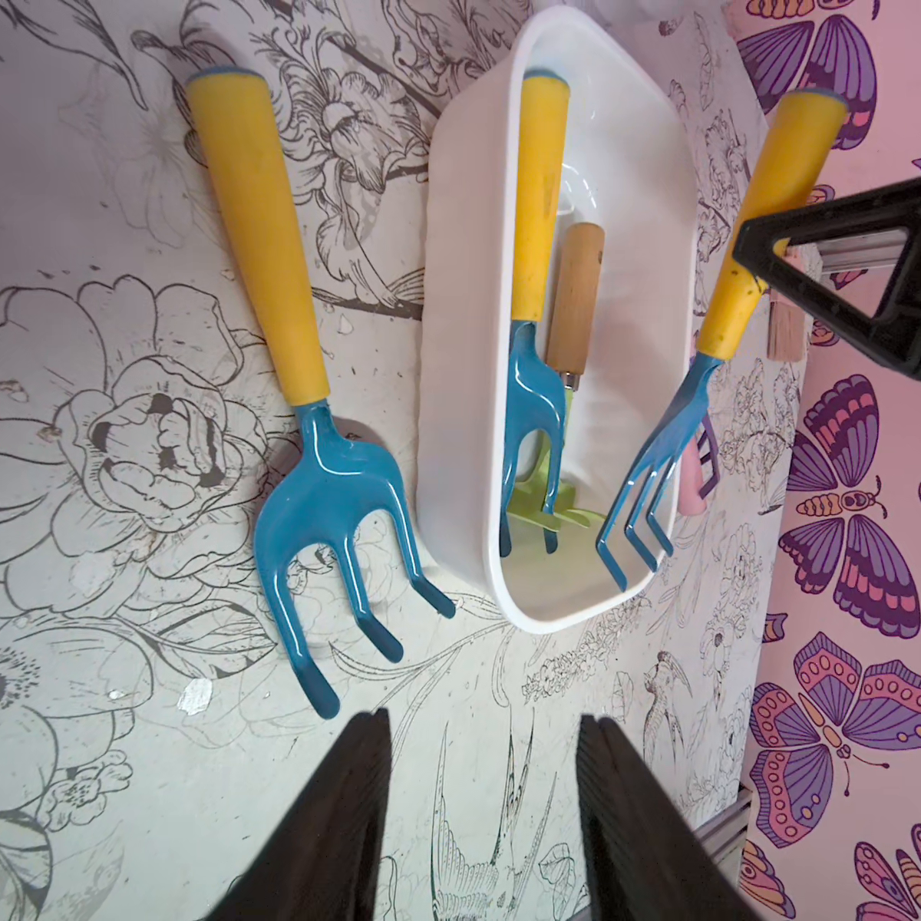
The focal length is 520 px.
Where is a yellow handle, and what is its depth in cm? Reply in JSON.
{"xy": [232, 117], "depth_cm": 16.3}
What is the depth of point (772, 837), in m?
0.677
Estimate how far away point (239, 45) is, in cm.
18.2
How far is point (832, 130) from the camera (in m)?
0.182
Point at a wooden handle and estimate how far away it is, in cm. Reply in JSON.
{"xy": [581, 260], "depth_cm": 29.4}
